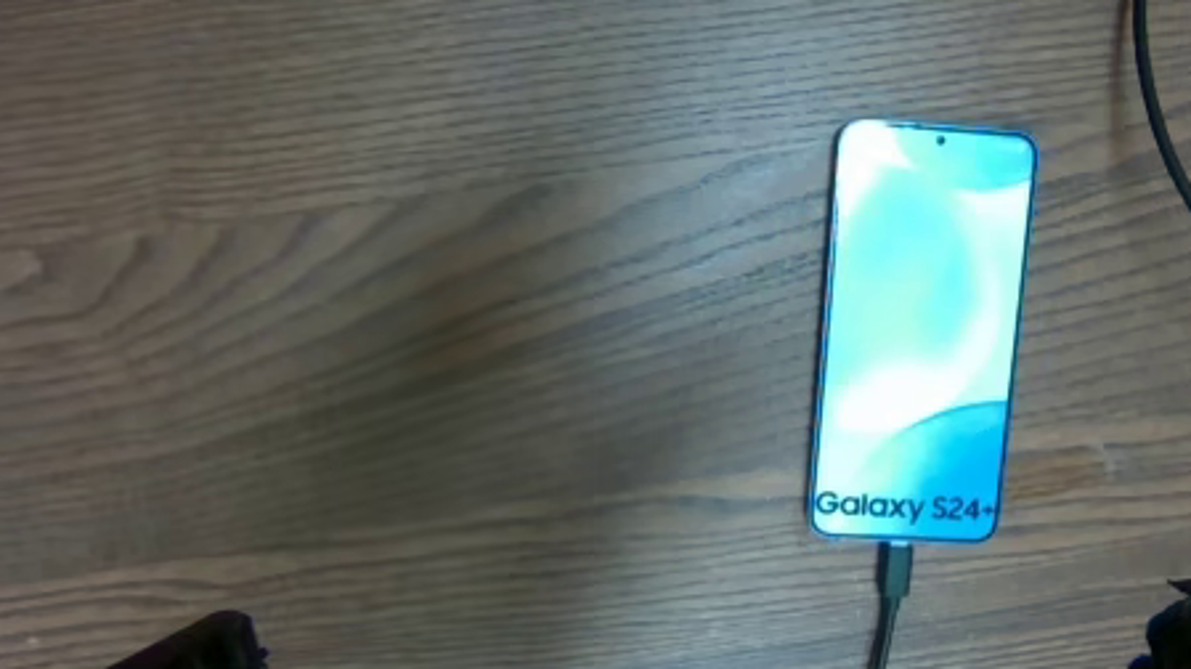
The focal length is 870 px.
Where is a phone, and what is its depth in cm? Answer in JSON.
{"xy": [929, 237], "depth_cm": 32.1}
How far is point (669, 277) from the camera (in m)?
0.325
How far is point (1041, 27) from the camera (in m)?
0.323
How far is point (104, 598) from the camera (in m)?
0.326
